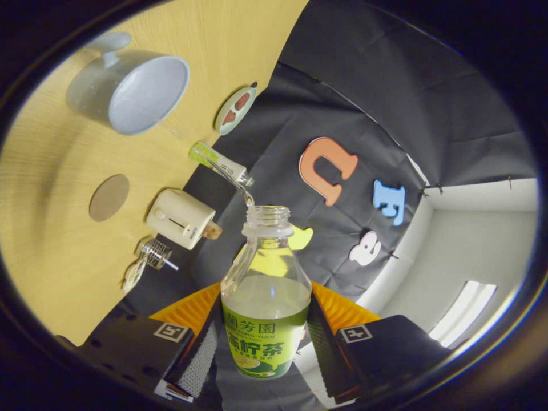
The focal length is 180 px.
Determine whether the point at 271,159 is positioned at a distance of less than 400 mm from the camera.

No

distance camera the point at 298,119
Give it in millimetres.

730 mm

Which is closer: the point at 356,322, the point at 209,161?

The point at 356,322

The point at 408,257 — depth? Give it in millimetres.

1054 mm

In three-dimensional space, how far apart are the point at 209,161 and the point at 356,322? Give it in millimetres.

517 mm

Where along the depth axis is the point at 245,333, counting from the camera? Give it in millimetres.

91 mm

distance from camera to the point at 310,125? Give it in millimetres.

750 mm

